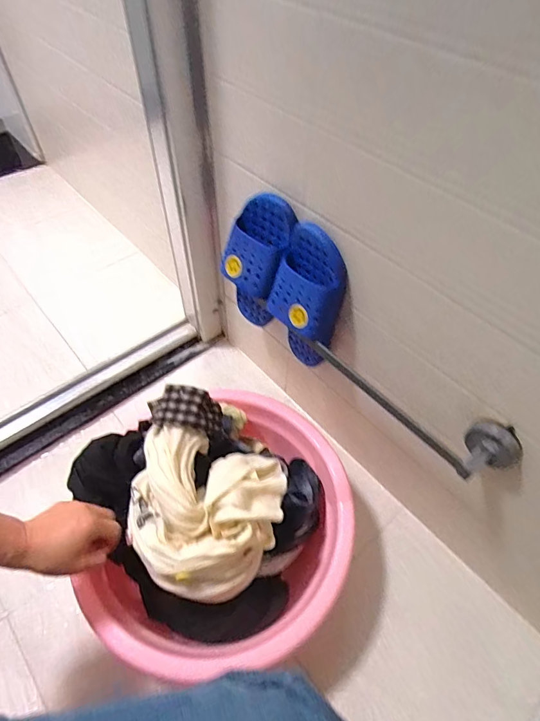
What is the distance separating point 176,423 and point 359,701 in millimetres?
472

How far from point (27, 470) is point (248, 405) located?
1.495 ft

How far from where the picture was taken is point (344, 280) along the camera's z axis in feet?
1.828

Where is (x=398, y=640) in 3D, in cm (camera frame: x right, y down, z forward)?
(19.7, 42.8, 63.8)

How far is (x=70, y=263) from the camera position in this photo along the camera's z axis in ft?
4.016

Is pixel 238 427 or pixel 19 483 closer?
pixel 238 427

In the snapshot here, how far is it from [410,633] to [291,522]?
0.270 metres

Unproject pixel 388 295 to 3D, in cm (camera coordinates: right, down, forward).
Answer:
(15.8, -8.7, 55.6)

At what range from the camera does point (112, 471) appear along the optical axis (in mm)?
624

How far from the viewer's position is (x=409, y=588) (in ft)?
2.233

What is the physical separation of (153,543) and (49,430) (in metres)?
0.445

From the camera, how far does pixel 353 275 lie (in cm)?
55.4

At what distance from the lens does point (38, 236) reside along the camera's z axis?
1.251 meters

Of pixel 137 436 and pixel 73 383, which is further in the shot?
pixel 73 383

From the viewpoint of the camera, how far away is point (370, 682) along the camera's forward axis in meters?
0.605

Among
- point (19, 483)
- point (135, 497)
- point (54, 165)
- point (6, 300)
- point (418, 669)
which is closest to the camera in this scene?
point (135, 497)

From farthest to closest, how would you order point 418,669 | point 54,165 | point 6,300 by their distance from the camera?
point 54,165 → point 6,300 → point 418,669

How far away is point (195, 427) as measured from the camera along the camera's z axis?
0.555 metres

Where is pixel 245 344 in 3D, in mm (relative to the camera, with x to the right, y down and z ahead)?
(-55, -38, 958)

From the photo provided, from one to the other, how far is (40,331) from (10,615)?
587mm

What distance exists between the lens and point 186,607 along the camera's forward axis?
2.357 feet

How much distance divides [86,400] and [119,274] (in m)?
0.467

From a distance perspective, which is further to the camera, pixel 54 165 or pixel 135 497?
pixel 54 165
